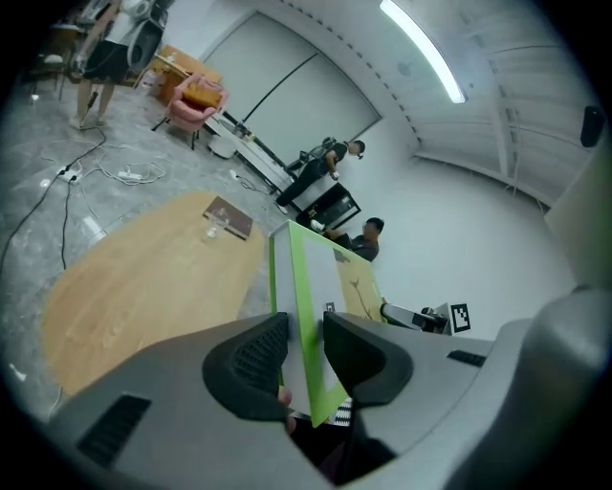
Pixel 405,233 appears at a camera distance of 1.71 m.
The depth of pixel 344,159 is 2.57 m.
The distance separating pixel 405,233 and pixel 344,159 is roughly 1.80 m.
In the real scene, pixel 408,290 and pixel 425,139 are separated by 2.92 m, point to point.
